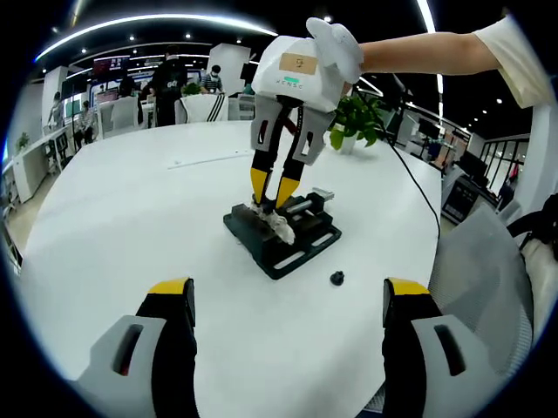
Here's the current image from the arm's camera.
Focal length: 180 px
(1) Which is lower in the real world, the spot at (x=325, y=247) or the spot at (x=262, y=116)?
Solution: spot at (x=325, y=247)
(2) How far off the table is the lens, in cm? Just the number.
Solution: 19.3
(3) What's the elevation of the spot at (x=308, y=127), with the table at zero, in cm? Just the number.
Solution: 16.7
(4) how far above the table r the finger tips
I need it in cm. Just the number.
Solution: 8.4
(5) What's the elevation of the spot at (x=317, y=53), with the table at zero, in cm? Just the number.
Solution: 23.2
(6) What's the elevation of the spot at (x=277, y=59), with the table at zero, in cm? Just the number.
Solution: 22.1
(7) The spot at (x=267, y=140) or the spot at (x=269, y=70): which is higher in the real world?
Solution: spot at (x=269, y=70)
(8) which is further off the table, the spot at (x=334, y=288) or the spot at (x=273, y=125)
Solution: spot at (x=273, y=125)
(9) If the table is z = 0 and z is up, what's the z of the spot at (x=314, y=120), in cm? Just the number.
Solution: 17.6
